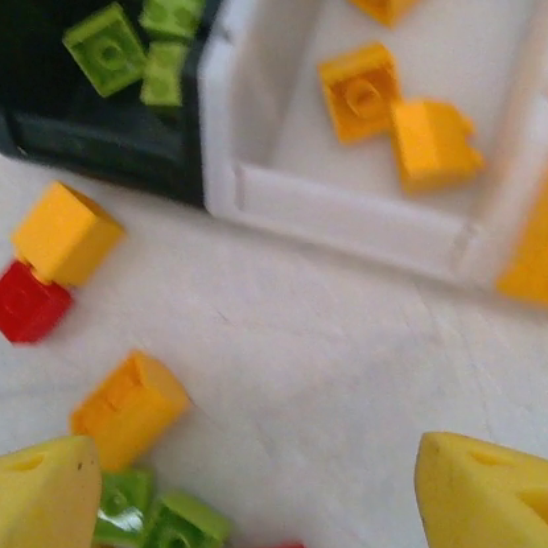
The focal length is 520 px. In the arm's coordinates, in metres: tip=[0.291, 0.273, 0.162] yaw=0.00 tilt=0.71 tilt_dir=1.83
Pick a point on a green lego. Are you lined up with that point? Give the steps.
Green lego: at (104, 46)
Spot straight below the gripper: (327, 413)
Error right in the image ≈ -0.102 m
Error up in the image ≈ 0.183 m
Image right, in the arm's axes = (cos(yaw), sin(yaw)) = (cos(0.00), sin(0.00)) = (1.000, 0.000)
Image up, in the arm's axes = (-sin(yaw), cos(yaw)) = (0.000, 1.000)
Move = error right × image right + error up × image up = -0.102 × (1.000, 0.000) + 0.183 × (0.000, 1.000) = (-0.102, 0.183) m
New position = tip + move = (0.291, 0.273) + (-0.102, 0.183) = (0.189, 0.456) m
Distance to move = √((-0.102)² + 0.183²) = 0.210 m
Lined up (within 0.02 m)? 0.210 ≥ 0.02, so no
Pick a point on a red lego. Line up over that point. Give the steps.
Red lego: at (25, 307)
Spot straight below the gripper: (327, 413)
Error right in the image ≈ -0.144 m
Error up in the image ≈ 0.052 m
Image right, in the arm's axes = (cos(yaw), sin(yaw)) = (cos(0.00), sin(0.00)) = (1.000, 0.000)
Image up, in the arm's axes = (-sin(yaw), cos(yaw)) = (0.000, 1.000)
Move = error right × image right + error up × image up = -0.144 × (1.000, 0.000) + 0.052 × (0.000, 1.000) = (-0.144, 0.052) m
New position = tip + move = (0.291, 0.273) + (-0.144, 0.052) = (0.147, 0.325) m
Distance to move = √((-0.144)² + 0.052²) = 0.153 m
Lined up before the move (within 0.02 m)? 0.153 ≥ 0.02, so no
